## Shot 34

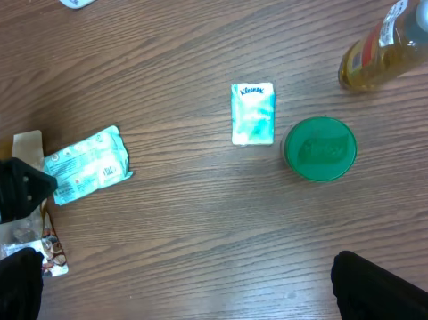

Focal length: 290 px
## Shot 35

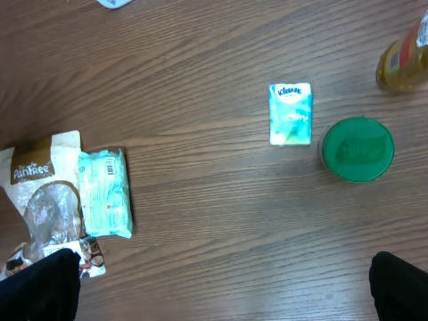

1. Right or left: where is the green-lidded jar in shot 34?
right
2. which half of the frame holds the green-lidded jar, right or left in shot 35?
right
